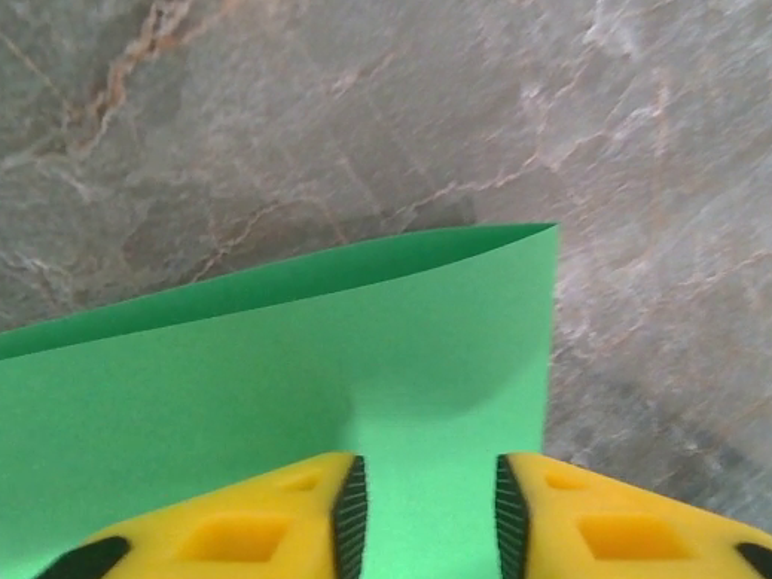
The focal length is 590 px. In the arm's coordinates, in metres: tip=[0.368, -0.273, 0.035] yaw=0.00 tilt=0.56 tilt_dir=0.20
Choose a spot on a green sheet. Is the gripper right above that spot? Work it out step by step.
Green sheet: at (397, 349)
Spot straight below the gripper: (379, 420)
Error right in the picture ≈ 0.004 m
Error up in the picture ≈ 0.014 m
Picture right, in the arm's axes = (cos(yaw), sin(yaw)) = (cos(0.00), sin(0.00)) = (1.000, 0.000)
Picture up, in the arm's axes = (-sin(yaw), cos(yaw)) = (0.000, 1.000)
Move = error right · picture right + error up · picture up = 0.004 · (1.000, 0.000) + 0.014 · (0.000, 1.000) = (0.004, 0.014) m
New position = tip + move = (0.368, -0.273) + (0.004, 0.014) = (0.372, -0.259) m
Distance to move = √(0.004² + 0.014²) = 0.015 m
Lined up (within 0.02 m)? 0.015 < 0.02, so yes
